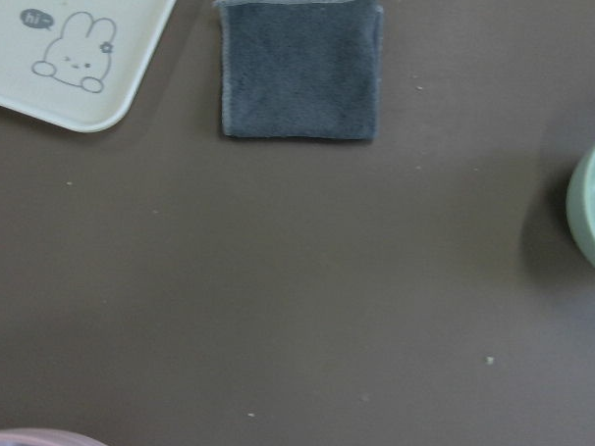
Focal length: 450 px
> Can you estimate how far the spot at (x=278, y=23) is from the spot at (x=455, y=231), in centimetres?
21.9 centimeters
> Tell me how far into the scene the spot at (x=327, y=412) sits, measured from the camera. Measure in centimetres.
33.3 centimeters
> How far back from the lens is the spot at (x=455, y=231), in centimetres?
35.3 centimeters
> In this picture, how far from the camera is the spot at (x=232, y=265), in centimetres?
34.8 centimeters
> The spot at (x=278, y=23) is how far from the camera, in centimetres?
36.6 centimeters
